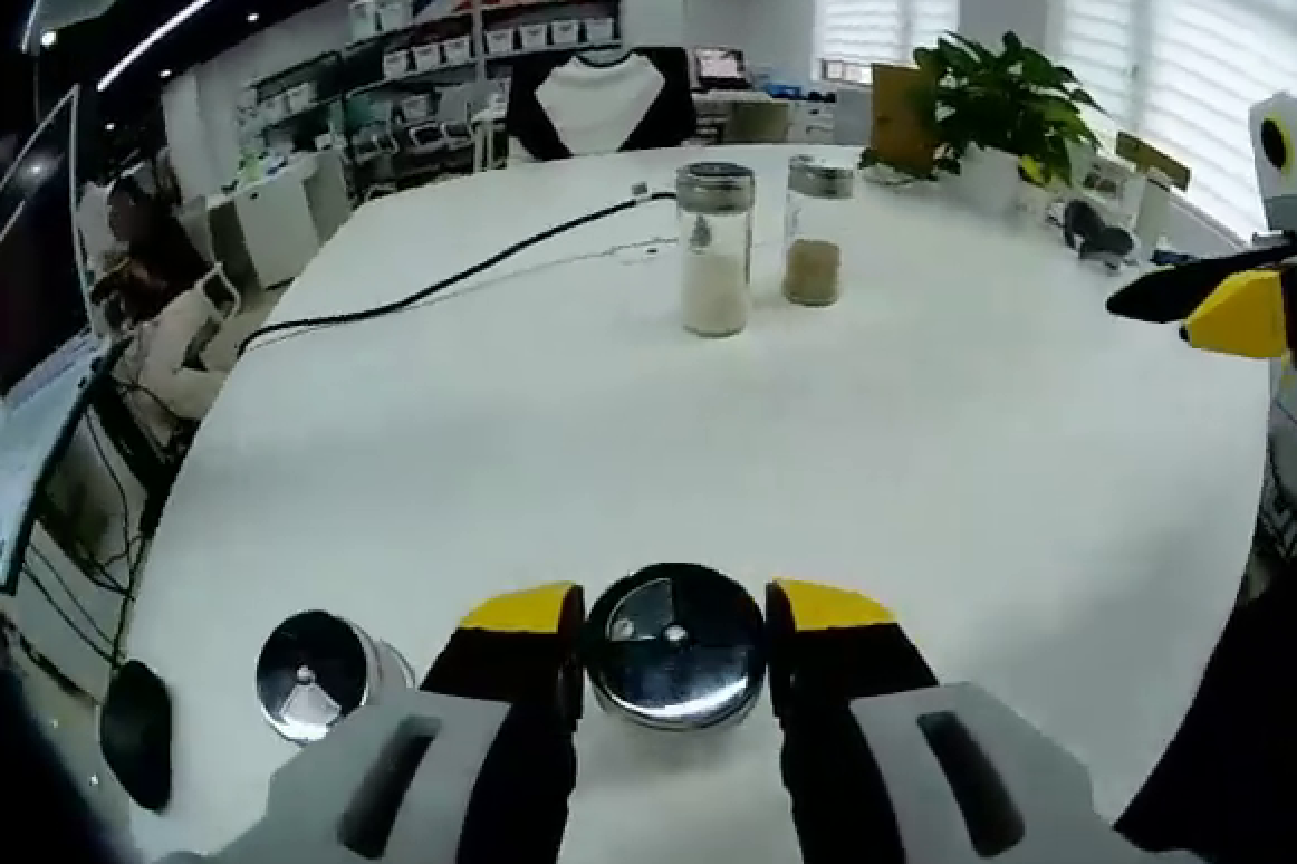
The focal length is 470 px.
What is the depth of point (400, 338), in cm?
35.2
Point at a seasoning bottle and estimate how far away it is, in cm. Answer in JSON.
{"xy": [713, 193], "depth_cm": 28.1}
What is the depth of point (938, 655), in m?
0.15
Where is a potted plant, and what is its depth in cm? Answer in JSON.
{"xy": [1005, 106], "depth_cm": 57.3}
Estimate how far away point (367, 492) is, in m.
0.22
